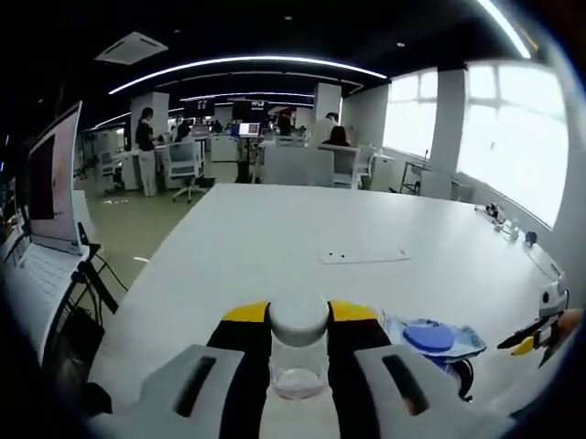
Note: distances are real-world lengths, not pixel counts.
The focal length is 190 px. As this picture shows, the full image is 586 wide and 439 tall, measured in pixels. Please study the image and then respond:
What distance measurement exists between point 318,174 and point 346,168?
74.4 cm

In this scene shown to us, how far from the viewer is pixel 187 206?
7.899 feet

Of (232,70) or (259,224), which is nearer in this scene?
(259,224)

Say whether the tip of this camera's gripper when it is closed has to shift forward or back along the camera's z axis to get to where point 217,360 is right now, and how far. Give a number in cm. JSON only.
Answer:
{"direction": "back", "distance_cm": 7.1}

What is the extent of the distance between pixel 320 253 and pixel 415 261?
28.5 centimetres

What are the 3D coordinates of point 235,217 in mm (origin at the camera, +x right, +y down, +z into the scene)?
(-220, 2, 641)

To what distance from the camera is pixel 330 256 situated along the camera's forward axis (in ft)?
1.605

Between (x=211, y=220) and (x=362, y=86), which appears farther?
(x=362, y=86)

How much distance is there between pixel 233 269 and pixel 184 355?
38.3 centimetres

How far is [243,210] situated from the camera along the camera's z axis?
27.19 inches

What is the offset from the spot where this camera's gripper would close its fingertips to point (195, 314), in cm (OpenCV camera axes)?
(-18.9, 12.9, 16.0)

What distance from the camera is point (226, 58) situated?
9.220 ft

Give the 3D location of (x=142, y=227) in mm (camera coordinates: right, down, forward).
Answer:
(-1937, 130, 1792)

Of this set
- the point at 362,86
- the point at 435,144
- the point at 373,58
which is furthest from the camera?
the point at 362,86

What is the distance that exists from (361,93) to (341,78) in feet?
2.918

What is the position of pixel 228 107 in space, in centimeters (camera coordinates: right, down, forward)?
(-215.5, -331.7, 489.3)

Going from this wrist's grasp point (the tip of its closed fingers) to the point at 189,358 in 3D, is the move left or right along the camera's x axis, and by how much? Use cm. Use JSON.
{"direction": "left", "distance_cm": 3.9}

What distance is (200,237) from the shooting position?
51.0 cm

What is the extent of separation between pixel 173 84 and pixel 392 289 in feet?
21.534

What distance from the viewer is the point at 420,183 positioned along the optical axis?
50.28 inches

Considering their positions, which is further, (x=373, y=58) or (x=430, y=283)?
(x=373, y=58)

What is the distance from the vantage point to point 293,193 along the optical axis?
89.6 centimetres

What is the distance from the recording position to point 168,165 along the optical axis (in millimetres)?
2392

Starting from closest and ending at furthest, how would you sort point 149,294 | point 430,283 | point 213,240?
point 149,294 → point 430,283 → point 213,240

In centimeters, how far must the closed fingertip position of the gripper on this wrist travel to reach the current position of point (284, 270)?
31.4

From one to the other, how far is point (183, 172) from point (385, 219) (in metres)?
2.736

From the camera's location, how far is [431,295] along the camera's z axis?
1.163 ft
